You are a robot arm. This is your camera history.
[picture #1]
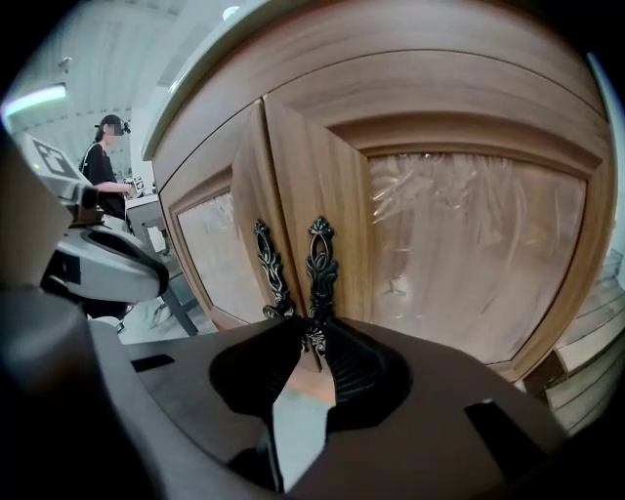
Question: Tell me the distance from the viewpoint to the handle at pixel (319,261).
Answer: approx. 3.9 in

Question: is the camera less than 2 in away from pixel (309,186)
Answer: no

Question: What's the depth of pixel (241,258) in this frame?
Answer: approx. 5.6 in

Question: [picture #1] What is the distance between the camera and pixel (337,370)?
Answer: approx. 3.2 in

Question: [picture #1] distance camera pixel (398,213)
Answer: approx. 3.0 in

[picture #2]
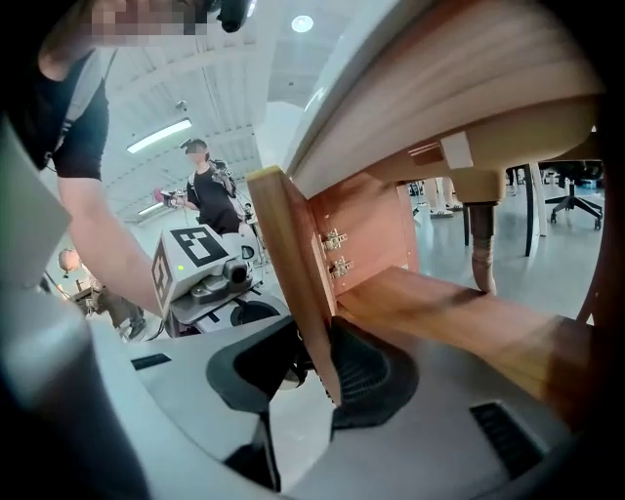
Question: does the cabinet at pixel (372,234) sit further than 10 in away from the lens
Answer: yes

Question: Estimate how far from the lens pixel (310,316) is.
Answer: approx. 3.8 in

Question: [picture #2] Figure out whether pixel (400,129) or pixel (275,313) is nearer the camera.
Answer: pixel (400,129)

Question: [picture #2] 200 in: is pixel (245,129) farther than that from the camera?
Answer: no

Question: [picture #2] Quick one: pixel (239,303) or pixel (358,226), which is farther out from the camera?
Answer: pixel (358,226)

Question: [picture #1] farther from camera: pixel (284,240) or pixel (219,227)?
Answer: pixel (219,227)

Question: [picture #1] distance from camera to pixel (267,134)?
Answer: approx. 3.0 in

